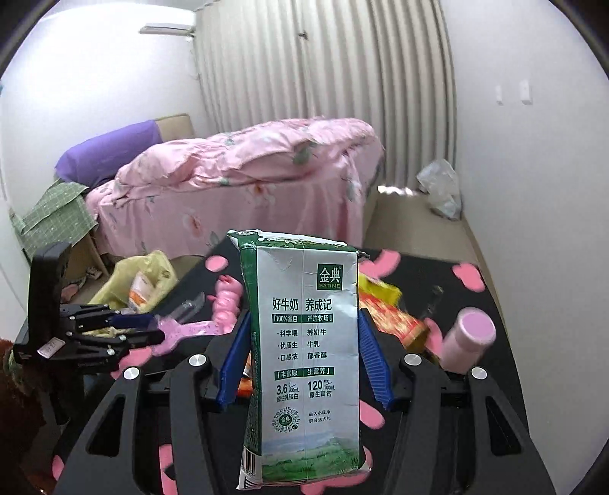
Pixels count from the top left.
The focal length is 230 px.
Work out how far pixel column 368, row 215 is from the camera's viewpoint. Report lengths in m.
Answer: 1.443 meters
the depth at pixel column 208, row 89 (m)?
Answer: 2.196 meters
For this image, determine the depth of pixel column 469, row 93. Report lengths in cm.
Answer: 106.0 centimeters
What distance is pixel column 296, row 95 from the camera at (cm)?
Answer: 199.2 centimeters
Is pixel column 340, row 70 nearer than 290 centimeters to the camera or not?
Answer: Yes
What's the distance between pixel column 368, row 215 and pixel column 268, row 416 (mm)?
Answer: 1454 millimeters
